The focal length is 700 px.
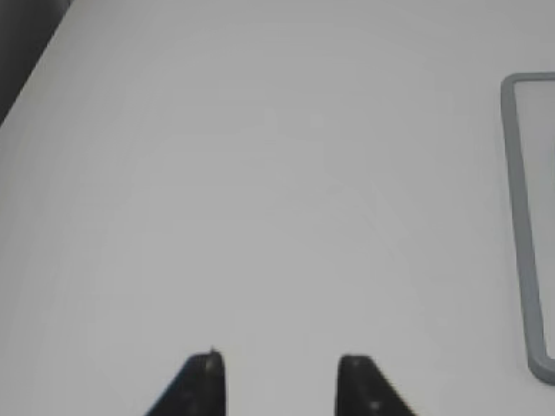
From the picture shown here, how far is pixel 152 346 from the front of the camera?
39.3 centimetres

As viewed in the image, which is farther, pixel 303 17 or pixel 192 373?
pixel 303 17

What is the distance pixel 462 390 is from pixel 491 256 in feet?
0.281

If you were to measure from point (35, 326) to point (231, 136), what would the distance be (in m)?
0.184

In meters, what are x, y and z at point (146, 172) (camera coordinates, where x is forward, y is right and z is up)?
(0.486, -0.091, 0.025)

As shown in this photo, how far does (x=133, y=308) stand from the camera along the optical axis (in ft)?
1.351

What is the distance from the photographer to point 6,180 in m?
0.501

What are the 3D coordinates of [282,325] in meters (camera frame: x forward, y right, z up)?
(0.390, 0.003, -0.065)

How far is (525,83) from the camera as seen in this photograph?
0.485 metres

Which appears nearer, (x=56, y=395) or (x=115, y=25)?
(x=56, y=395)

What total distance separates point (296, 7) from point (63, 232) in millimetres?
273

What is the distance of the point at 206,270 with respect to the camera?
16.64 inches

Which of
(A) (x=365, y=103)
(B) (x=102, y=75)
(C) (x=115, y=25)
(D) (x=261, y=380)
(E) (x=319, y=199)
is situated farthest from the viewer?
(C) (x=115, y=25)

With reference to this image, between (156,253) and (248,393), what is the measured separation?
11.5 cm

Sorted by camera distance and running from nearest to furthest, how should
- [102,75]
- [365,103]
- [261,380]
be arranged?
[261,380]
[365,103]
[102,75]

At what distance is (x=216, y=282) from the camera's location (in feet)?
1.365

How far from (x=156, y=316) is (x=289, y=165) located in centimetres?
13.7

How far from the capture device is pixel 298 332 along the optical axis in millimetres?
386

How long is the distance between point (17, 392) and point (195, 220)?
14.5cm

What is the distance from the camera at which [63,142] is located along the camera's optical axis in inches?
20.42

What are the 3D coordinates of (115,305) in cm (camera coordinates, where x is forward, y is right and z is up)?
(41.5, -9.7, -5.8)

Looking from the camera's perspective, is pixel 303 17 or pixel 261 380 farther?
pixel 303 17

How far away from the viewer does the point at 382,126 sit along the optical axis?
1.581ft
